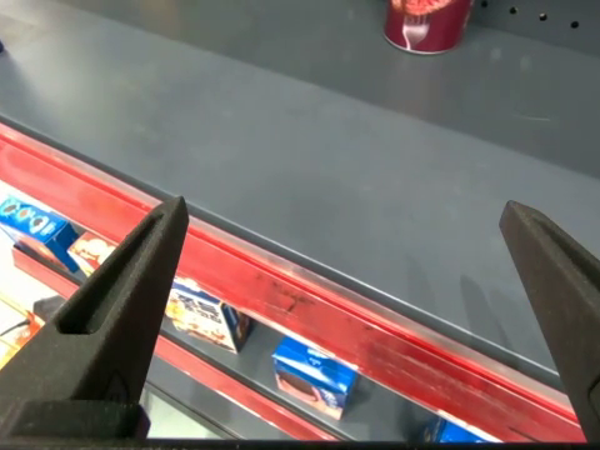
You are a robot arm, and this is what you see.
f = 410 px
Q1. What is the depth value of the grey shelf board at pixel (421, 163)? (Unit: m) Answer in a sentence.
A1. The depth of the grey shelf board at pixel (421, 163) is 0.292 meters.

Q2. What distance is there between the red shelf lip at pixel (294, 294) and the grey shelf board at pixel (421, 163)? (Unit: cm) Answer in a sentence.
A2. A straight line from the red shelf lip at pixel (294, 294) to the grey shelf board at pixel (421, 163) would be 13.4 centimeters long.

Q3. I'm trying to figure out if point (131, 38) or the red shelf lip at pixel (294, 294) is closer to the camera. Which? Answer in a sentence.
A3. Between point (131, 38) and the red shelf lip at pixel (294, 294), the lens is nearest to the red shelf lip at pixel (294, 294).

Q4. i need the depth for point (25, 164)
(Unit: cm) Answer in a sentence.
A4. The depth of point (25, 164) is 31.8 centimeters.

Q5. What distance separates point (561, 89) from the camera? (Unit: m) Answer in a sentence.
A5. Relative to the camera, point (561, 89) sits at a depth of 0.345 meters.

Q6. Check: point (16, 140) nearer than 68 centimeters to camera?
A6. Yes.

